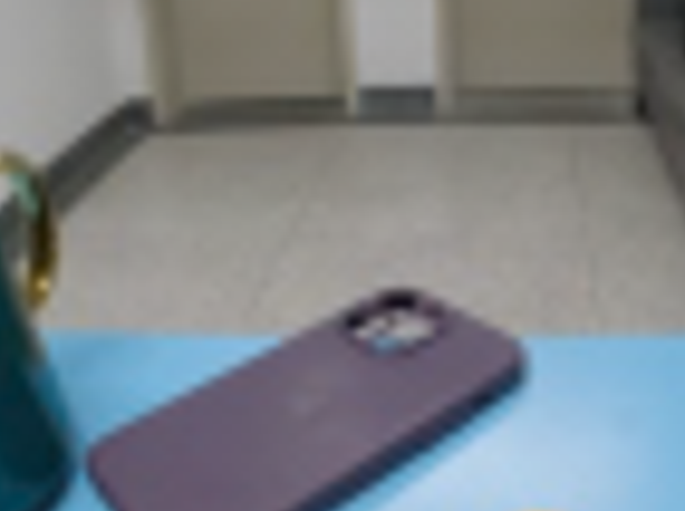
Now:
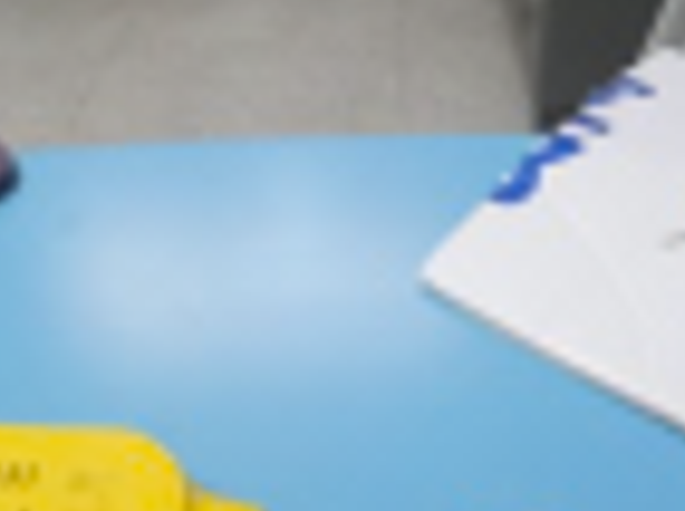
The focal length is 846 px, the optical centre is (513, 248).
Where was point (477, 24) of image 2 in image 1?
[656, 221]
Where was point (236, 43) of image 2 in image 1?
[416, 237]
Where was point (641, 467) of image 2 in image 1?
out of view
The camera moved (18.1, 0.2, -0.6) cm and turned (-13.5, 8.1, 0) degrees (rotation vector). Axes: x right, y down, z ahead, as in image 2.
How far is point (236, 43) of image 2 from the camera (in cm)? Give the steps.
Match in image 1: (416, 237)
Lens distortion: too large to triangulate
Depth by eye ≈ 231.2 cm
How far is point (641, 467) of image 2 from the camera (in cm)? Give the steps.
Match in image 1: out of view, so can't triangulate
Depth by eye ≈ 25.4 cm
